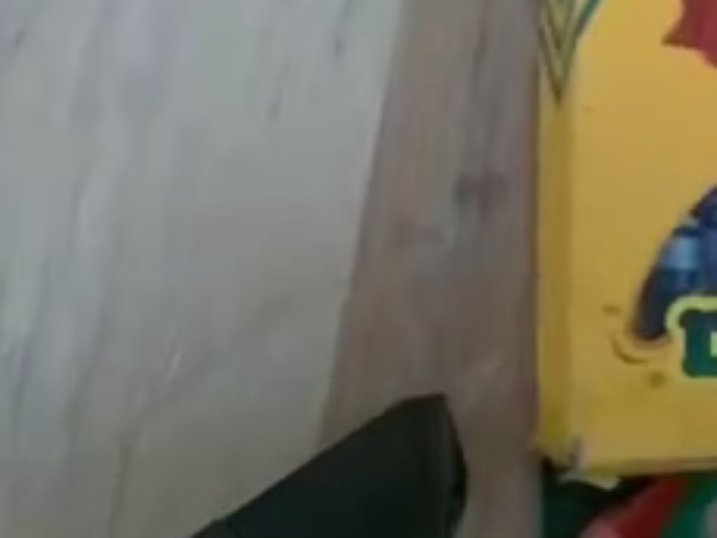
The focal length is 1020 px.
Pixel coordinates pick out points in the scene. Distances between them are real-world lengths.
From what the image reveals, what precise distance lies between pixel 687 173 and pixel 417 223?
25mm

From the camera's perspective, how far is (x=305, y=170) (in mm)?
94

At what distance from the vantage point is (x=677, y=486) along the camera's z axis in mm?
93

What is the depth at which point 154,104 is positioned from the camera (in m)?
0.093

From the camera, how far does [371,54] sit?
0.094m

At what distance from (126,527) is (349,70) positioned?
44mm

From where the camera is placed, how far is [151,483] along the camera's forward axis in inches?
3.68

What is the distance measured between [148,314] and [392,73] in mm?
30

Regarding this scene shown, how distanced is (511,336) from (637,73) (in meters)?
0.027

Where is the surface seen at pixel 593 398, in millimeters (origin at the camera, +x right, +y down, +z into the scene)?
(21, 12, 90)

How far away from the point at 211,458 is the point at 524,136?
41 mm

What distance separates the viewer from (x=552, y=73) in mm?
92

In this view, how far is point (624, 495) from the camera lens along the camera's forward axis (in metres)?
0.093

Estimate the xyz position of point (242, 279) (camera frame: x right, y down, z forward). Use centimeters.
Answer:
(-1.0, 0.1, 9.4)

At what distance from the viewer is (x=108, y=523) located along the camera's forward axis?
0.298ft

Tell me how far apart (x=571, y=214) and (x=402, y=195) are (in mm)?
16

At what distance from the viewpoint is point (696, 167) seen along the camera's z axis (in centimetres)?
9.0

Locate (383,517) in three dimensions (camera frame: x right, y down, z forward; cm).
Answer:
(0.2, 2.0, 8.2)
